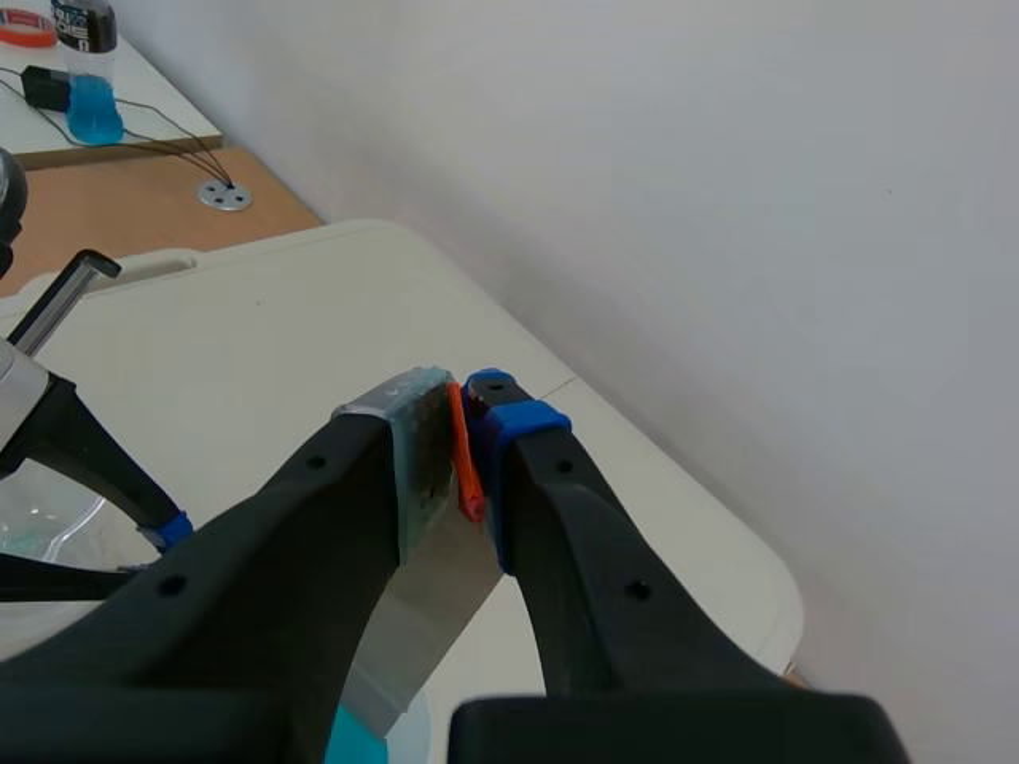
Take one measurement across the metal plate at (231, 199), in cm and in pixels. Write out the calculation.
True size ≈ 7.3 cm
Opposite edges: (198, 195), (250, 195)
Apparent size = 250 − 198 = 52 px
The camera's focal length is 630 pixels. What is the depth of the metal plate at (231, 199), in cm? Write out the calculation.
Distance = focal length × true size / apparent size = 630 × 7.3 / 52 = 88.4 cm
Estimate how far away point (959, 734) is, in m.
0.649
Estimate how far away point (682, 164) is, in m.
0.598
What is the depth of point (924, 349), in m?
0.532
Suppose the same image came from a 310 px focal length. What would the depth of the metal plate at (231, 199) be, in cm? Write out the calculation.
Distance = focal length × true size / apparent size = 310 × 7.3 / 52 = 43.5 cm
